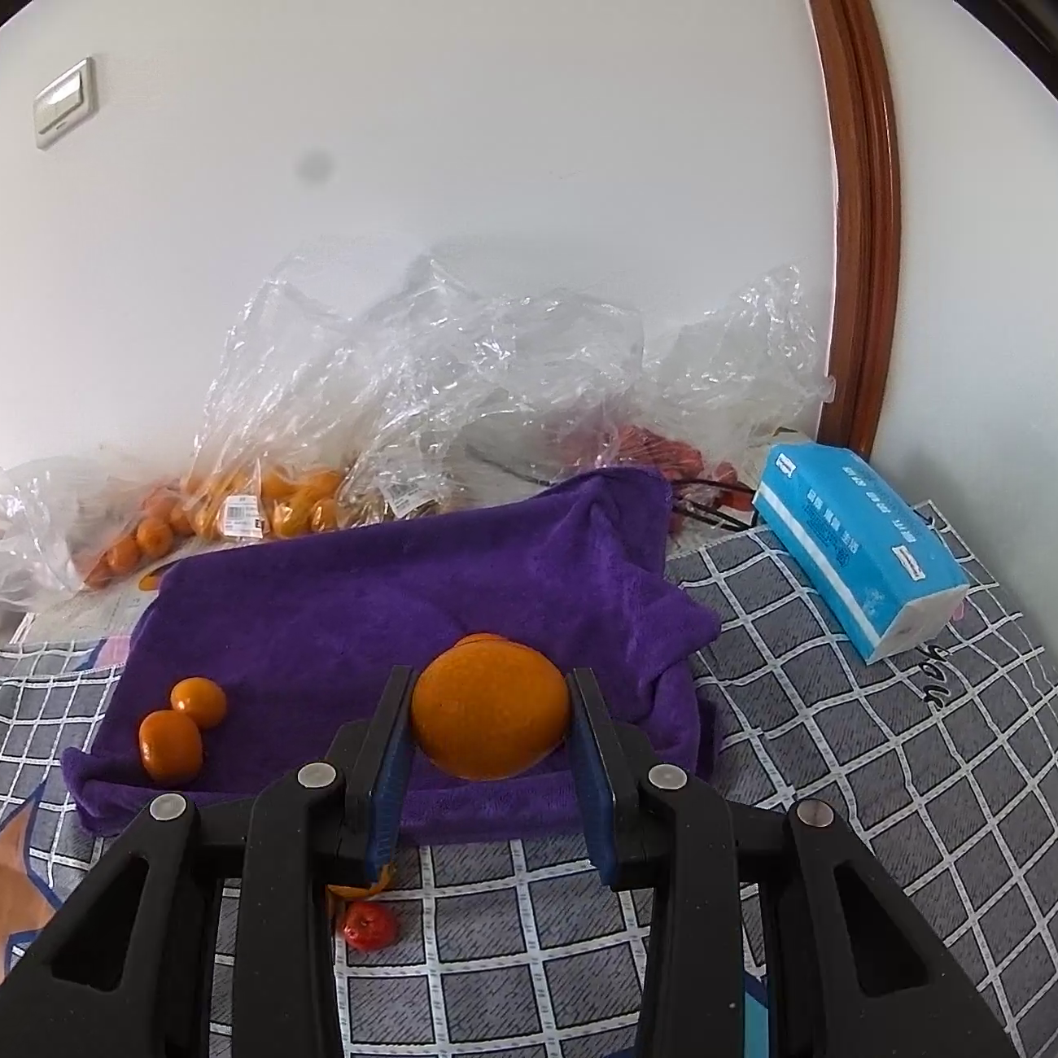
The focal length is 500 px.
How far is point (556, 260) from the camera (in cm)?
39.6
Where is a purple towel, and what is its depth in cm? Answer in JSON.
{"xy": [303, 626], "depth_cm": 32.3}
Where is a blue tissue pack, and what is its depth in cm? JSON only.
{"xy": [882, 570], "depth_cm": 21.4}
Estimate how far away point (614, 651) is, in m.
0.272
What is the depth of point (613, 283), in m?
0.410
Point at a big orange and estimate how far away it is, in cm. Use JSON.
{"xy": [489, 703], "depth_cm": 9.7}
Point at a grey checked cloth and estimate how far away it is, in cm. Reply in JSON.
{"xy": [480, 953], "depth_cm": 16.0}
